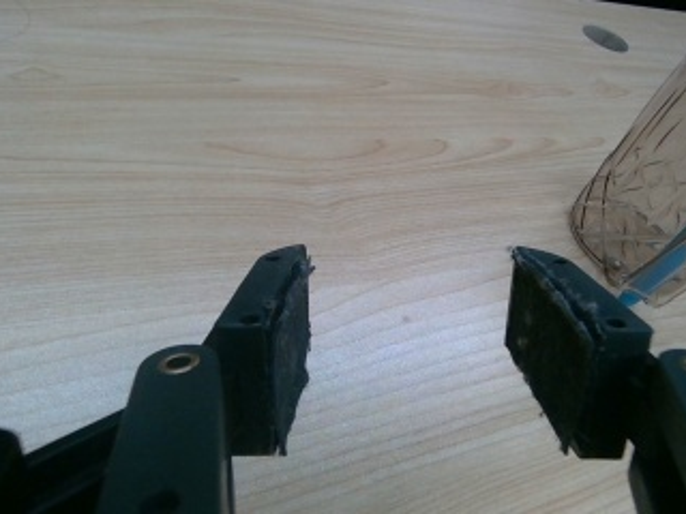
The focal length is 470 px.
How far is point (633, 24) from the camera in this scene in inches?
19.37

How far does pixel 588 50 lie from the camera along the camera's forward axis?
1.386 ft

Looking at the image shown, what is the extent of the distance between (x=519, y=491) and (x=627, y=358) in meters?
0.122

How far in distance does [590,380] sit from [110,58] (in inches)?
11.48

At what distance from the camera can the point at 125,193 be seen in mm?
212

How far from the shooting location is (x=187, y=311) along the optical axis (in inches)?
7.24

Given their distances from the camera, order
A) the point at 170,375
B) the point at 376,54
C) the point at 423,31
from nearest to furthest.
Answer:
the point at 170,375, the point at 376,54, the point at 423,31

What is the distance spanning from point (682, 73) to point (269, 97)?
208 mm

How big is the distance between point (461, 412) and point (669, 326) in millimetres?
135

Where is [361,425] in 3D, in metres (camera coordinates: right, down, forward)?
(0.007, 0.062, 0.170)

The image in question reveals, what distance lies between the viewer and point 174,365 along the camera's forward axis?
0.070 m

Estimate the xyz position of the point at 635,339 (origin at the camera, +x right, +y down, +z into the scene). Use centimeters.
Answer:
(4.5, 1.3, 6.9)

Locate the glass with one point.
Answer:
[682,183]

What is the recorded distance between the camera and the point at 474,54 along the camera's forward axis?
36.6 centimetres

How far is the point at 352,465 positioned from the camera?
16.1 centimetres

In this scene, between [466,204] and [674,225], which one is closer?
[674,225]

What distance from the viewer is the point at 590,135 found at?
330 mm

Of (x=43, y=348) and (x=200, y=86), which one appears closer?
(x=43, y=348)
